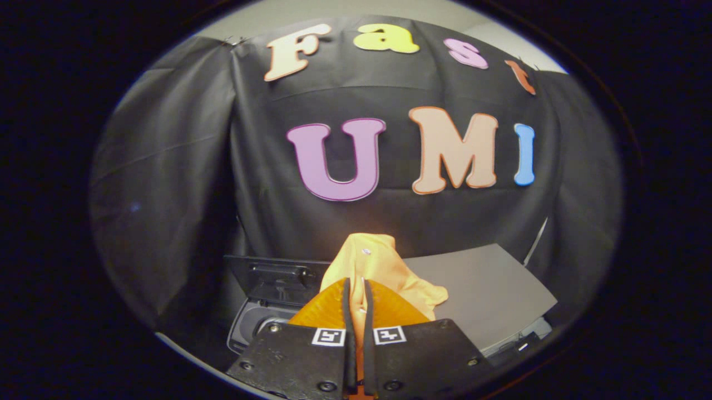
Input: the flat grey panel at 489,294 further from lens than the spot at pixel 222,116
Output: No.
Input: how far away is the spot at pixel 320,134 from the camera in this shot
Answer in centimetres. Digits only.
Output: 50.9
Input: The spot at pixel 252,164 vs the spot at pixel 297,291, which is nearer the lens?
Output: spot at pixel 297,291
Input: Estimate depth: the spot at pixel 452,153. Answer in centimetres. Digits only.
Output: 49.0
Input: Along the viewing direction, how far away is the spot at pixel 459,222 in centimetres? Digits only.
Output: 60.1
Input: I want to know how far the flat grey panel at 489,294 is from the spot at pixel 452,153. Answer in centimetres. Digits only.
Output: 45.7
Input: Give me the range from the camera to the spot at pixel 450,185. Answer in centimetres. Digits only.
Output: 54.2
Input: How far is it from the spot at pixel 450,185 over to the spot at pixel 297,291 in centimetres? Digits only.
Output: 59.5
